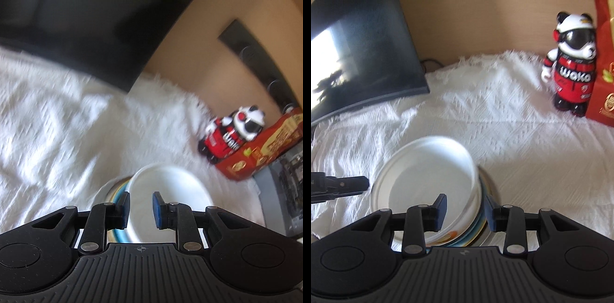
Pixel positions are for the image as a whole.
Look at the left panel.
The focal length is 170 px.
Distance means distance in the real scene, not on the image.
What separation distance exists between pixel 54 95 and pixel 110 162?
176 millimetres

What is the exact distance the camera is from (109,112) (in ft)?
1.164

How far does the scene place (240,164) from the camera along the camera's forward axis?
0.529 m

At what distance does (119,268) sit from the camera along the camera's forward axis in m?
0.048

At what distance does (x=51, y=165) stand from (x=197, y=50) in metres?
0.444

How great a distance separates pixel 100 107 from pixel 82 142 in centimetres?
9.1

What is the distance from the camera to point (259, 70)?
0.405 metres

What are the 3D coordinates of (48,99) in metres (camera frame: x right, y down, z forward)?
(-0.194, -0.101, 0.281)

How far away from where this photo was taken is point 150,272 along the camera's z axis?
4.7cm

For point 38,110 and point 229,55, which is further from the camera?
point 229,55

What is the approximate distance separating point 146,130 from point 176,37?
0.865 ft

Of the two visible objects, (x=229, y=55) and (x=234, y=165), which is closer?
(x=229, y=55)

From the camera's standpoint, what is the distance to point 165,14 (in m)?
0.249

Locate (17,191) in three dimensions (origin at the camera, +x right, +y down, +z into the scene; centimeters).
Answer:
(-20.6, 6.1, 20.7)

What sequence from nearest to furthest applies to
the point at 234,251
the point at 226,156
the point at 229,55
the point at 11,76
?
the point at 234,251
the point at 11,76
the point at 229,55
the point at 226,156

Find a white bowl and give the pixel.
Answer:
(168, 186)

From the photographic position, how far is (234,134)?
468mm

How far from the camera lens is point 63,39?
0.868 feet
